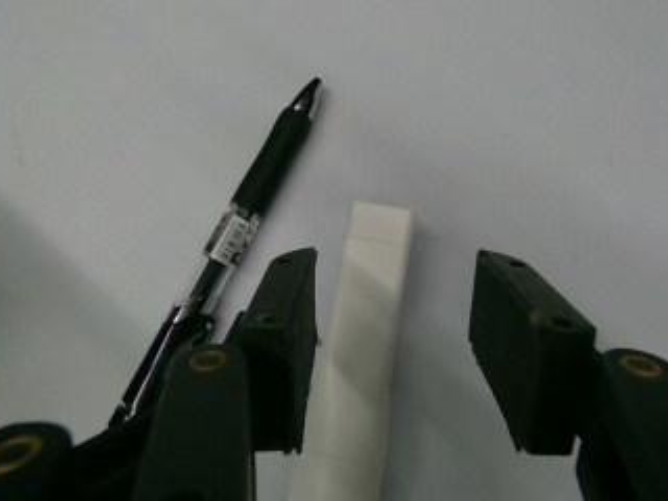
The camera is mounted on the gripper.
Prompt: camera to the surface at (245, 55) distance pls
Use centimeters. Round it. Leave out the unit.
Response: 17

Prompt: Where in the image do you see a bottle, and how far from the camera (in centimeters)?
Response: not visible

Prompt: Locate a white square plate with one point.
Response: not in the image

Prompt: From where this photo was taken, how far away is the surface at (391, 26) in centimeters? Round it. Leave out the unit.
Response: 17

Prompt: Estimate how far the black pen seen at (241, 236) lies from the surface at (512, 92) in the physical scene. Use centimeters. Round it. Leave out the unit.
Response: 11

